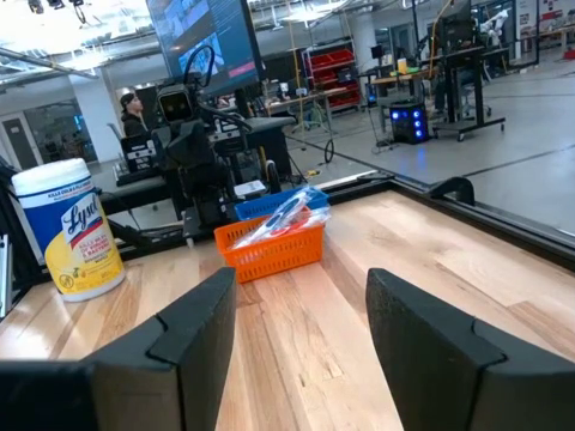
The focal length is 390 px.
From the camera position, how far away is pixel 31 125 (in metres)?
4.477

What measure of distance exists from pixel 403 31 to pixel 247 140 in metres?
4.998

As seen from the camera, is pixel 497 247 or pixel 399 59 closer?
pixel 497 247

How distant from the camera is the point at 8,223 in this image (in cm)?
65.9

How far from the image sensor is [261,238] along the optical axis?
1.790ft

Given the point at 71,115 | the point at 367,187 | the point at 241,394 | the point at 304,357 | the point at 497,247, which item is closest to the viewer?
the point at 241,394

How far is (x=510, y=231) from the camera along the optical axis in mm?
506

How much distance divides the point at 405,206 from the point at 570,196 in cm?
251.7

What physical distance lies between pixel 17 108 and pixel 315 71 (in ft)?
12.149

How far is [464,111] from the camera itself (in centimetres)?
488.0

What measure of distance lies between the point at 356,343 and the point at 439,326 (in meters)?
0.325

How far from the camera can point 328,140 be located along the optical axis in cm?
518.7

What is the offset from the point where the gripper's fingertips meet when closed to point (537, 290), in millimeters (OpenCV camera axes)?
(246, 56, 294)

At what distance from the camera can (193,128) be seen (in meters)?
0.553

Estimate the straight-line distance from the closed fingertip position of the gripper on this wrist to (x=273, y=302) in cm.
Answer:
38.0

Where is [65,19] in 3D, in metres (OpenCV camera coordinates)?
(-2.591, -2.284, 4.372)

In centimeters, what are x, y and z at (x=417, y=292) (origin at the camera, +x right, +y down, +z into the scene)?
(2.9, 1.7, 8.9)

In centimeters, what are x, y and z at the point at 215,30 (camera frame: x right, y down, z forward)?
(-20.2, -51.4, 107.1)

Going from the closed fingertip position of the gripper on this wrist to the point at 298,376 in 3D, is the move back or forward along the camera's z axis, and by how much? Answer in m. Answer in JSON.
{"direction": "forward", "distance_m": 0.240}

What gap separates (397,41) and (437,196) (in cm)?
535.5

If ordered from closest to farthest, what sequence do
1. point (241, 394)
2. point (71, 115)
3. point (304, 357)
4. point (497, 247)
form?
1. point (241, 394)
2. point (304, 357)
3. point (497, 247)
4. point (71, 115)

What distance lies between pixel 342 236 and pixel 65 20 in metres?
5.151

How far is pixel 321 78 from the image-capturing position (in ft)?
17.314

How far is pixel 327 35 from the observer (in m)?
5.288

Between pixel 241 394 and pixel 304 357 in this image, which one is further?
pixel 304 357

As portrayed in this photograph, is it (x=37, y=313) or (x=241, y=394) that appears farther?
(x=37, y=313)

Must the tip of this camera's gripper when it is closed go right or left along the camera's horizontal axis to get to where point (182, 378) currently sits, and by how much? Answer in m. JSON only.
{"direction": "left", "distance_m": 0.021}
